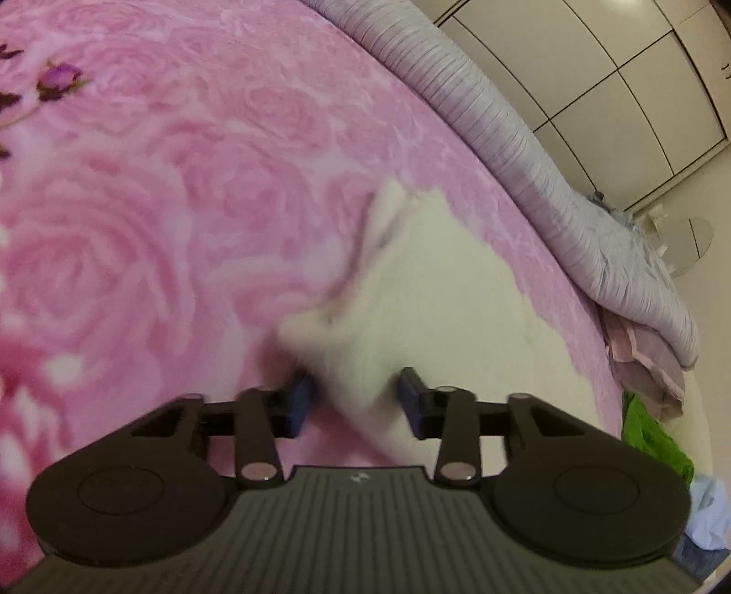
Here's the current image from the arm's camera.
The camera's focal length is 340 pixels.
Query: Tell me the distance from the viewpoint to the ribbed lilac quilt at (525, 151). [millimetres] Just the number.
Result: 626
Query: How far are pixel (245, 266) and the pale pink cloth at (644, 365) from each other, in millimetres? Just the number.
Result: 1041
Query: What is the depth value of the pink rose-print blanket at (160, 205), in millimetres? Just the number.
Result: 147
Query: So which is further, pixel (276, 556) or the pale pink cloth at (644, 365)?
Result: pale pink cloth at (644, 365)
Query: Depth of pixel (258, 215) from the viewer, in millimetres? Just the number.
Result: 191
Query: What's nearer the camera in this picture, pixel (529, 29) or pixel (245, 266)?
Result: pixel (245, 266)
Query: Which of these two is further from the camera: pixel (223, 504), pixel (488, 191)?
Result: pixel (488, 191)
